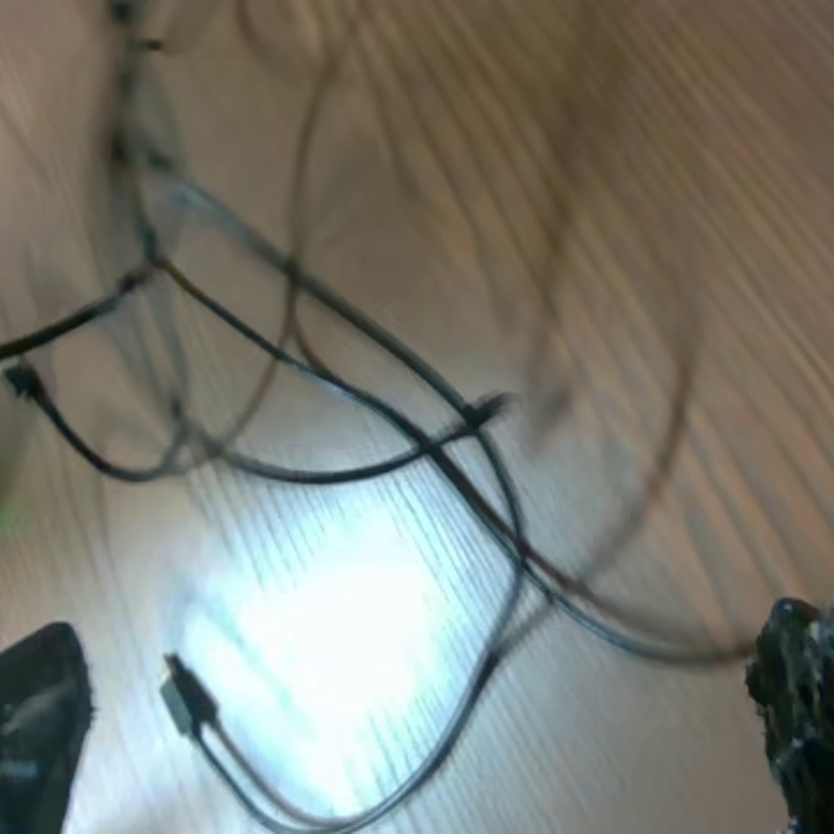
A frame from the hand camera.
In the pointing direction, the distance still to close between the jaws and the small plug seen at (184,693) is 0.222 meters.
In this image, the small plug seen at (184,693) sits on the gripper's left.
